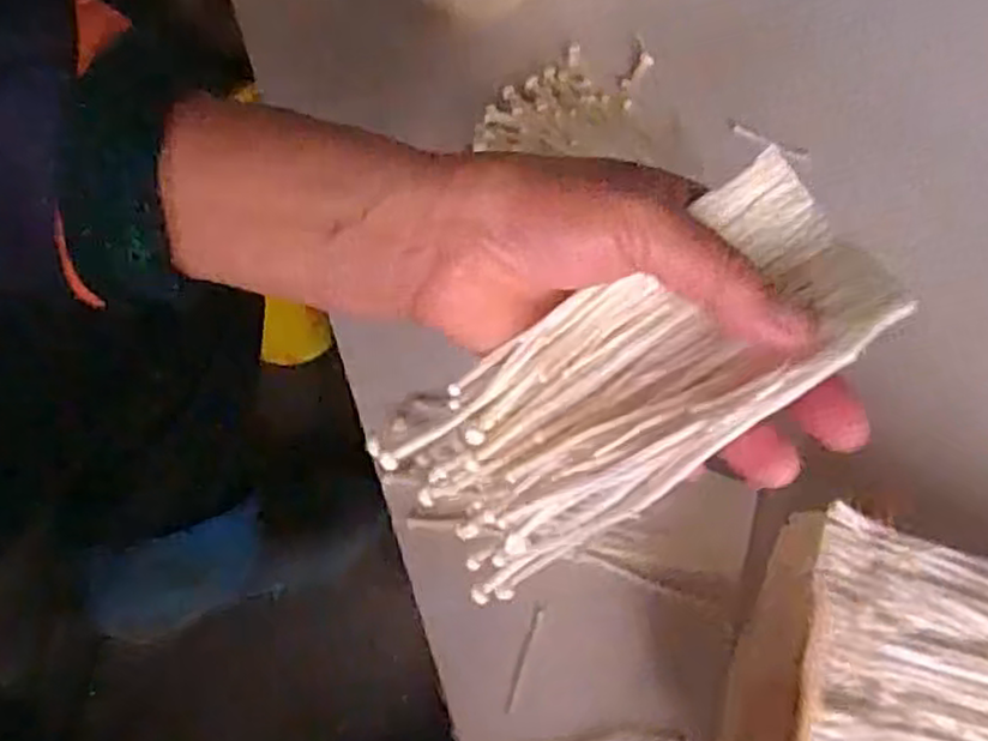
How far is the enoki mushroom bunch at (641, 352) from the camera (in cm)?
25.4
